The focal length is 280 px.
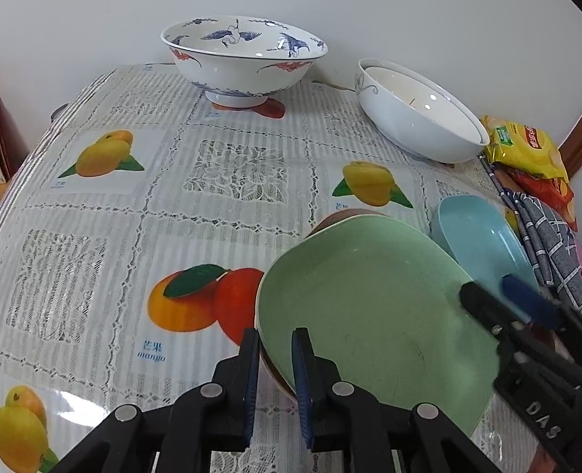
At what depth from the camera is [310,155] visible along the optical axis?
258mm

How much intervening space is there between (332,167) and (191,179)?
4.89 inches

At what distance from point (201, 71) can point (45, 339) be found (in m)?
0.25

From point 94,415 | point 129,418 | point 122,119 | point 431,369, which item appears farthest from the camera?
point 122,119

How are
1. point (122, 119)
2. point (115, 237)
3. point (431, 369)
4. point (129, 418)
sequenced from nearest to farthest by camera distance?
point (129, 418) → point (431, 369) → point (115, 237) → point (122, 119)

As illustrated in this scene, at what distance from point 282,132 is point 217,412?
0.848 ft

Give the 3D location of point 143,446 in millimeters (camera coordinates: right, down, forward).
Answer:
(-39, 56, 51)

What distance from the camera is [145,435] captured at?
5.3cm

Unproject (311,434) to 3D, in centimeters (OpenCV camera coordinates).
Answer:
(0.7, 5.3, 6.1)

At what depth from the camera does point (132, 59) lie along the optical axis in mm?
315

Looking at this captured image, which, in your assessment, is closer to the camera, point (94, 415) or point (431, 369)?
point (94, 415)

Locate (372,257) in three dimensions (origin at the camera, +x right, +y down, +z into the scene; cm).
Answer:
(5.0, 1.2, 16.4)

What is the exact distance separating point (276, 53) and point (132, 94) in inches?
7.43

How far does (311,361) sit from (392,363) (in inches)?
3.34

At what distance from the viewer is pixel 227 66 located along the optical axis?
0.675 ft

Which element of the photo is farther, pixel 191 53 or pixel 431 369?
pixel 191 53

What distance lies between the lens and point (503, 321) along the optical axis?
11.3 cm

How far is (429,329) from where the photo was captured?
153mm

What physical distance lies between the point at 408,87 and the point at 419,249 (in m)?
0.32

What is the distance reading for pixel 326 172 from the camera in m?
0.24

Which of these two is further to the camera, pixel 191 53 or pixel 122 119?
pixel 122 119

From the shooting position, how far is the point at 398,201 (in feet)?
0.81

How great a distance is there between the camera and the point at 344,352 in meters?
0.15
